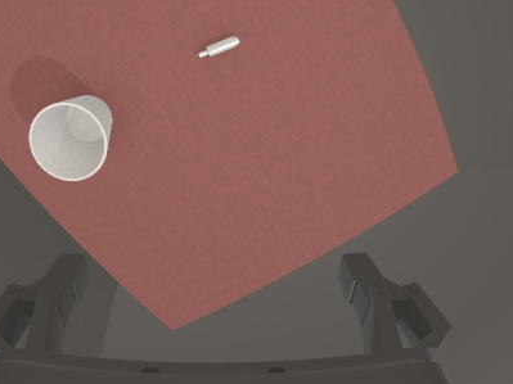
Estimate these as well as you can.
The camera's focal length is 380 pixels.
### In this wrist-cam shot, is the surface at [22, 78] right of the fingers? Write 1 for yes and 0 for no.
0

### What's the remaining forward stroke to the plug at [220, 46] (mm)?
The plug at [220, 46]: 295 mm.

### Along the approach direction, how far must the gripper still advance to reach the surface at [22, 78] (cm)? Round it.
I'd say 30 cm.

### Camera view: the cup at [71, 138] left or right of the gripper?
Easy: left.

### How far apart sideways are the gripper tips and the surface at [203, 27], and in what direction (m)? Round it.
For the surface at [203, 27]: 0.01 m left.

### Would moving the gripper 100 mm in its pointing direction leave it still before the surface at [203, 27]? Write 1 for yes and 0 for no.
1

